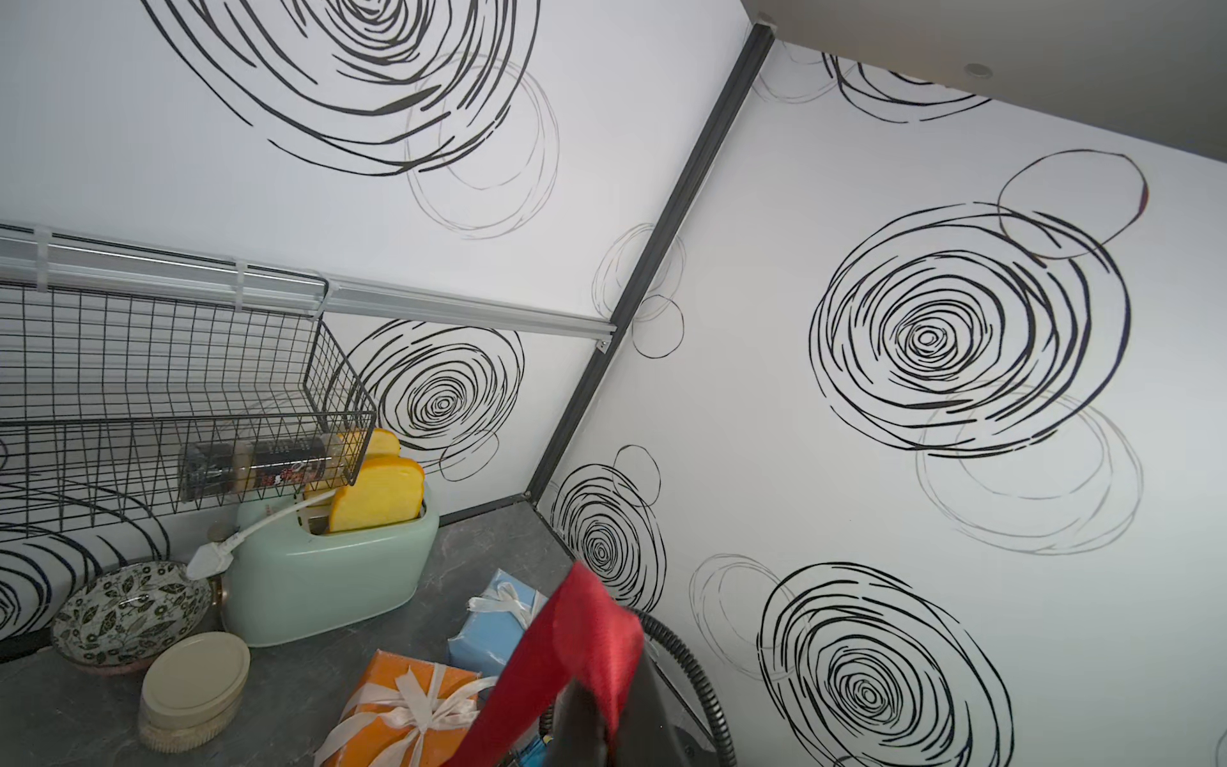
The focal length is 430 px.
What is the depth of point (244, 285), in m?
0.399
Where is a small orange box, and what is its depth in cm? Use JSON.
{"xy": [390, 664], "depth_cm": 50.8}
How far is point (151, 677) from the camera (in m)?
0.411
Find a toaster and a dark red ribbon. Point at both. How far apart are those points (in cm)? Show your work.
Toaster: at (304, 581), depth ≈ 49.9 cm
Dark red ribbon: at (581, 643), depth ≈ 8.2 cm
Offset across the image ≈ 38.7 cm
Depth offset = 49.9 - 8.2 = 41.7 cm
Distance = √(offset across the image² + depth offset²) = √(38.7² + 41.7²) = 56.9 cm
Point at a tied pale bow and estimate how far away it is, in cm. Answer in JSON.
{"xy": [419, 712], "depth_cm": 47.9}
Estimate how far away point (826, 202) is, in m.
0.651
